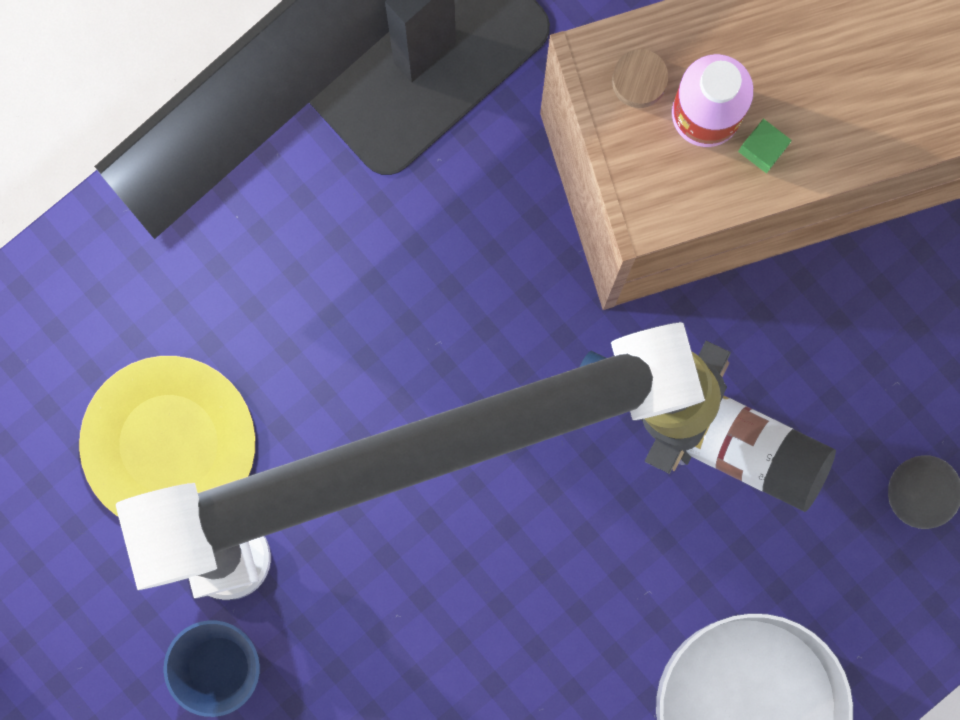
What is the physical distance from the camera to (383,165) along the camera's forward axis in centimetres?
272.6

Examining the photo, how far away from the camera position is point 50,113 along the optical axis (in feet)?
11.384

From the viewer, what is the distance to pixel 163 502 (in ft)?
6.838

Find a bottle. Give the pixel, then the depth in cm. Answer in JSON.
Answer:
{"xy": [712, 100], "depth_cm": 224.2}

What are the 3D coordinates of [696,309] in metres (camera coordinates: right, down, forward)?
(0.200, -0.047, 2.724)

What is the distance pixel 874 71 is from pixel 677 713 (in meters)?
0.650

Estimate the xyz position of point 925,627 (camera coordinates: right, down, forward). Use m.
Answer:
(0.407, 0.244, 2.698)

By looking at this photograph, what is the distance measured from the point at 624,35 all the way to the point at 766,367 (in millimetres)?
458

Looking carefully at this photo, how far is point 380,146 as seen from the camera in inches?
107.37

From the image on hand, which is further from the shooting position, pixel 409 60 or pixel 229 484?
pixel 409 60

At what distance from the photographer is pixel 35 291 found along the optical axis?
272.4 cm

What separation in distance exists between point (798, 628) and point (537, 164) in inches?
19.41

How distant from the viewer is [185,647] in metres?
2.657

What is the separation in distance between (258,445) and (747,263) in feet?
1.574

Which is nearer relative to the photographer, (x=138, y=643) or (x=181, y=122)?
(x=181, y=122)

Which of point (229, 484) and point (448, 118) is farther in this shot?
point (448, 118)

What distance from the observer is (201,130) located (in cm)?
235.1

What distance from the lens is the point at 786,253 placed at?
2.729 meters

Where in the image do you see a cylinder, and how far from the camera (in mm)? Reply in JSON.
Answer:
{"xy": [640, 78], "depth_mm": 2354}
